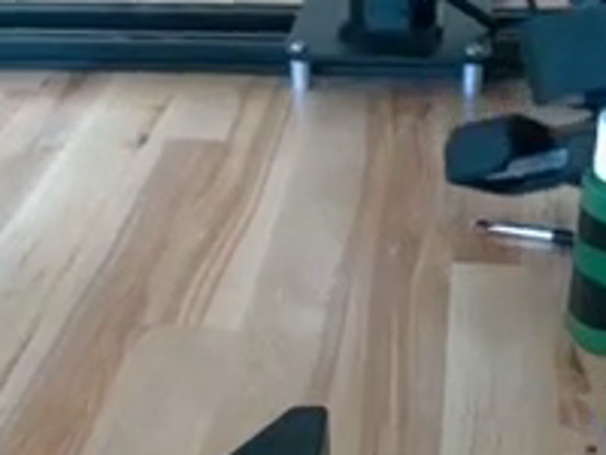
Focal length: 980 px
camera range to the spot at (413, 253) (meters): 0.46
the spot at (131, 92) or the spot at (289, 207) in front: spot at (289, 207)
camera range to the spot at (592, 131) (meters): 0.40
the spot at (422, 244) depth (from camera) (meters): 0.47
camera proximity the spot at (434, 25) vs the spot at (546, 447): spot at (546, 447)
